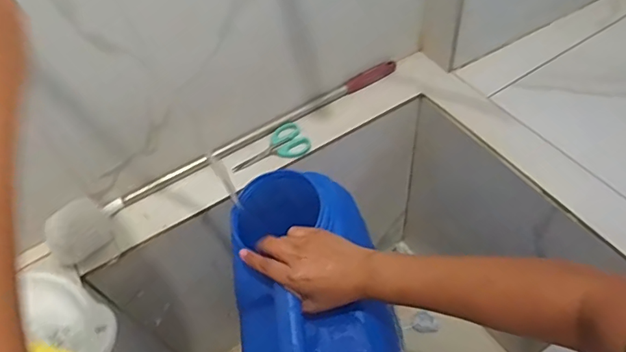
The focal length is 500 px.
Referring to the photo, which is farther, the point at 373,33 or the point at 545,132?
the point at 373,33

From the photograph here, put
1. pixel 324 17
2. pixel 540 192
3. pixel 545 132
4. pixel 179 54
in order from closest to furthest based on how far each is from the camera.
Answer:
pixel 179 54
pixel 540 192
pixel 545 132
pixel 324 17

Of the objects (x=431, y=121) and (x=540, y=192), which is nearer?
(x=540, y=192)

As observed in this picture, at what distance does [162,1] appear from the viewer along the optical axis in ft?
1.975

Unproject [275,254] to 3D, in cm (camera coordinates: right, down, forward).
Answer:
(-4.1, 8.6, 54.4)

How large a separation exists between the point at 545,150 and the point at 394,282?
373 mm

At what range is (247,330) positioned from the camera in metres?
0.593

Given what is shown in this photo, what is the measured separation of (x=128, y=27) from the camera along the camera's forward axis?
587mm

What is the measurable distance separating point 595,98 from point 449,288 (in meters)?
0.556

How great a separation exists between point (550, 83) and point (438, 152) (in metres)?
0.220

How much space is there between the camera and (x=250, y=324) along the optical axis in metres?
0.585

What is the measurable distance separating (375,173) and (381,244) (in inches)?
6.91

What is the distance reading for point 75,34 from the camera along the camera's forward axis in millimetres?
550

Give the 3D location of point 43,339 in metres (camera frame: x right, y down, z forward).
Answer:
(-0.292, 0.178, 0.542)

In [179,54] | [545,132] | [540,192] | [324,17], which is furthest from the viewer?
[324,17]

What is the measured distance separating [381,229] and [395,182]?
123 mm

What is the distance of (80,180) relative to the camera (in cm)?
67.4

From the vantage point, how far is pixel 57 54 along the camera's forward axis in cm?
55.3

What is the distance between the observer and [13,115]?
0.855 feet

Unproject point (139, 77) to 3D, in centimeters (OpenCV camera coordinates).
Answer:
(-21.5, -12.2, 62.2)

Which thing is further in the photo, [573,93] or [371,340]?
[573,93]

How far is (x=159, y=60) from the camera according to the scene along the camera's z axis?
0.627 m

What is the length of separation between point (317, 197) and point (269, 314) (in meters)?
0.149
